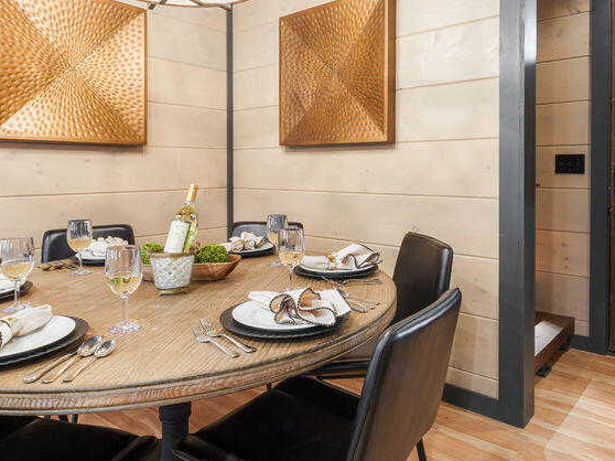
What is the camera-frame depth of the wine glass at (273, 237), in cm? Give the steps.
Opposite edges: (276, 213), (276, 266)
Actual size parallel to the image plane ≈ 21.2 cm
Size in the image = 266 - 213 = 53 px
Focal length ≈ 440 px
Distance from the camera = focal length * actual size / size in the image = 440 * 21.2 / 53 = 176.0 cm
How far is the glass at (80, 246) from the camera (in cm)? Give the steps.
Opposite edges: (79, 219), (79, 275)
Actual size parallel to the image plane ≈ 19.9 cm
Size in the image = 275 - 219 = 56 px
Distance from the camera = focal length * actual size / size in the image = 440 * 19.9 / 56 = 156.4 cm
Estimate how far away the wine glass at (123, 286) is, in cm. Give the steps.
Opposite edges: (123, 245), (123, 334)
Actual size parallel to the image plane ≈ 21.3 cm
Size in the image = 334 - 245 = 89 px
Distance from the camera = focal length * actual size / size in the image = 440 * 21.3 / 89 = 105.3 cm
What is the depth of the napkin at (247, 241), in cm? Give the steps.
Opposite edges: (224, 246), (268, 241)
Actual size parallel to the image plane ≈ 19.9 cm
Size in the image = sqrt((268 - 224)^2 + (246 - 241)^2) = 44 px
Distance from the camera = focal length * actual size / size in the image = 440 * 19.9 / 44 = 199.0 cm
